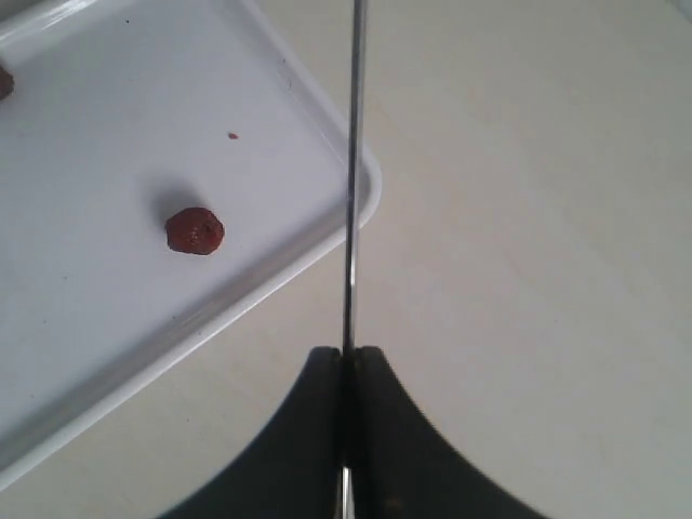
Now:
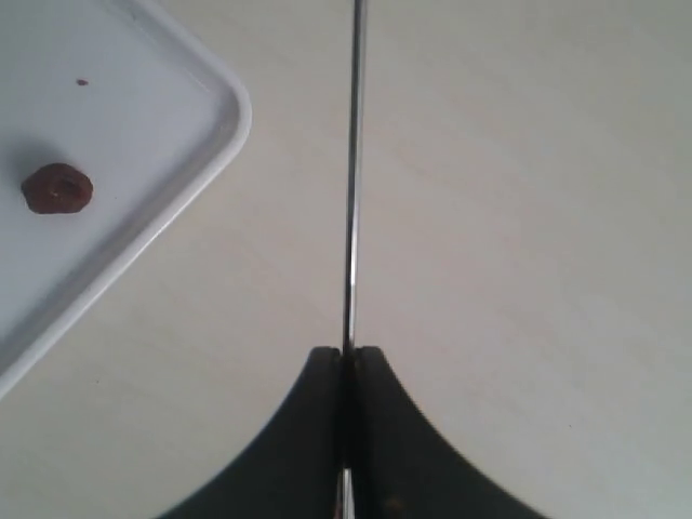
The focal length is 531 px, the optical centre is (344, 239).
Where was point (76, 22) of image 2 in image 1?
[236, 80]
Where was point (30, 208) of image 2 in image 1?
[169, 245]
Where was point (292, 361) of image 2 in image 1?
hidden
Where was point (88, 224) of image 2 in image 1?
[212, 267]
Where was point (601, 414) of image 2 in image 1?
out of view
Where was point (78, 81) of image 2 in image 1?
[229, 135]
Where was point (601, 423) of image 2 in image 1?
out of view
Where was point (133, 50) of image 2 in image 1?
[283, 114]
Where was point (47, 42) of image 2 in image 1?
[207, 94]
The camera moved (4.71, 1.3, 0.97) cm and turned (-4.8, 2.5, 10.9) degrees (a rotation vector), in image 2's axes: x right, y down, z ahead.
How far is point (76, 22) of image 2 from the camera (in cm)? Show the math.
In image 1: (236, 80)
Lens distortion: small
Without the rotation = (236, 80) rotated by (4.8, -2.5, -10.9) degrees = (175, 55)
Disparity in x = 175 - 76 = 99 px
Pixels from centre = 175 - 344 = -169 px
Depth = (focal length * move right - pixels from centre * move ahead) / disparity = (531 * 4.71 - (-169) * 0.97) / 99 = (2501.01 - (-163.93)) / 99 = 2664.94 / 99 = 26.9 cm
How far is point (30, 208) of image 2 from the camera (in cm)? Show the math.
In image 1: (169, 245)
Lens distortion: small
Without the rotation = (169, 245) rotated by (4.8, -2.5, -10.9) degrees = (143, 236)
Disparity in x = 143 - 30 = 113 px
Pixels from centre = 143 - 344 = -201 px
Depth = (focal length * move right - pixels from centre * move ahead) / disparity = (531 * 4.71 - (-201) * 0.97) / 113 = (2501.01 - (-194.97)) / 113 = 2695.98 / 113 = 23.9 cm
